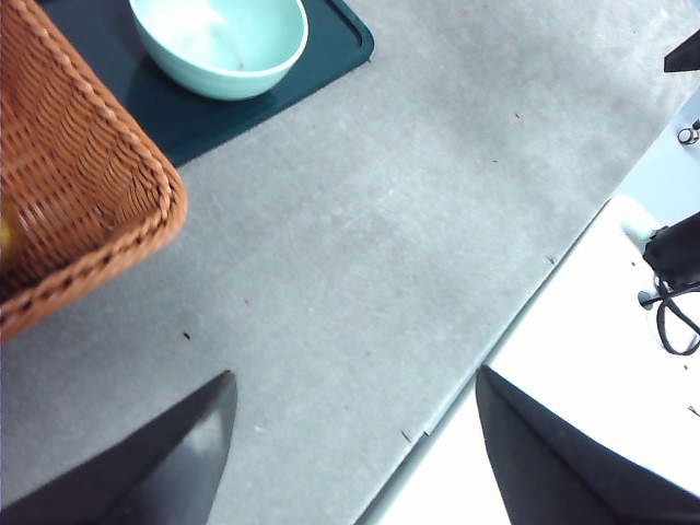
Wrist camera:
If this photo were flipped horizontally, which side would the bowl near column 226, row 49 be on, left or right? right
If the bowl near column 226, row 49 is the target, which direction of camera turn would worsen the aim, right or left? right
Which way should a virtual pan shift the view, right or left, so that the wicker basket near column 98, row 197 drifts toward the edge? right
Which image half, left or right, should the arm drop a lid in so it shares a side with the part of the wicker basket near column 98, row 197? left
